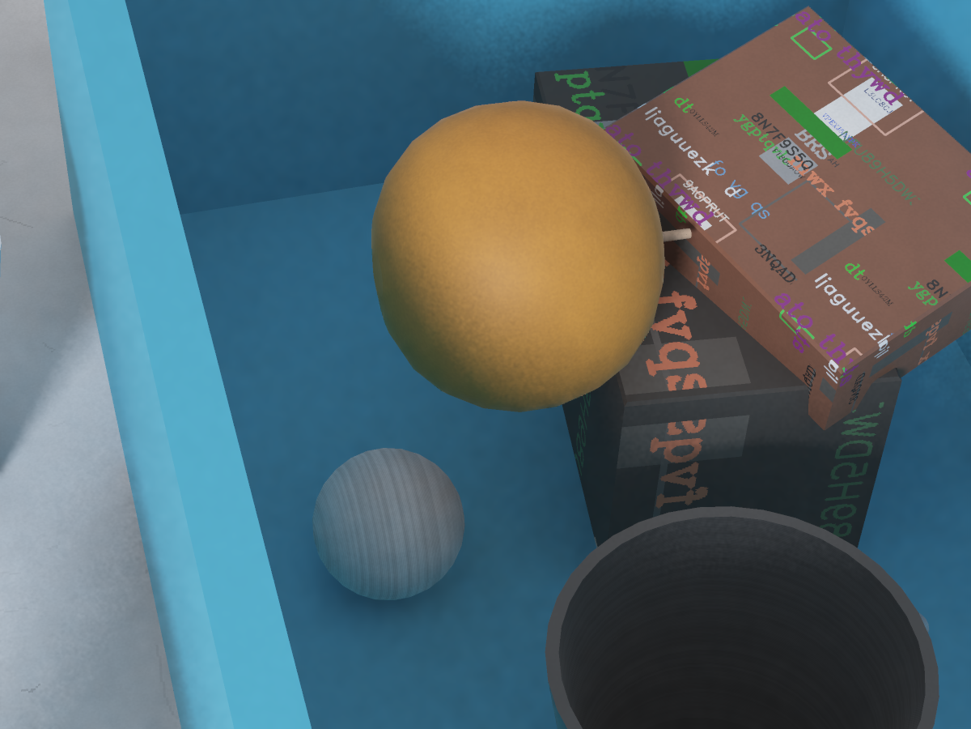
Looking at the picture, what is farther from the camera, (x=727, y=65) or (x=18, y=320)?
(x=18, y=320)

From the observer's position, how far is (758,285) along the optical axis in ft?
1.746

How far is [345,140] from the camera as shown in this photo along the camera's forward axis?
670 mm

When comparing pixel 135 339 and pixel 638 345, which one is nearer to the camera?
pixel 135 339

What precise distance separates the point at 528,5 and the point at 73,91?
170 mm

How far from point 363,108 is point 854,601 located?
0.798ft

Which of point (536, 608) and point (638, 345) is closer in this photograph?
point (638, 345)

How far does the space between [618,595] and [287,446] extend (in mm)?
141

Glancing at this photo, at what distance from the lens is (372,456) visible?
22.10 inches

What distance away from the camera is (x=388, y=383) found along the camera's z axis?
2.065ft

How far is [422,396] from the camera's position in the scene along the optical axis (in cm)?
62.6

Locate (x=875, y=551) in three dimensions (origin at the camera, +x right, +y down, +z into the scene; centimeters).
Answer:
(10.7, 5.1, 59.4)

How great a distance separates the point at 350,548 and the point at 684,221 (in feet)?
0.389

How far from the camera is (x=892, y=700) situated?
49.0cm

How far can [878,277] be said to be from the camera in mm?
534

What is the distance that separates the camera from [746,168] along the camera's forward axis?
1.810ft

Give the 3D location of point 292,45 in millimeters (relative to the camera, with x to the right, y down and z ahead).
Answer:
(-57, -94, 637)

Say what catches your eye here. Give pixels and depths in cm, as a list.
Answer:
- ball (388,524): 54.9 cm
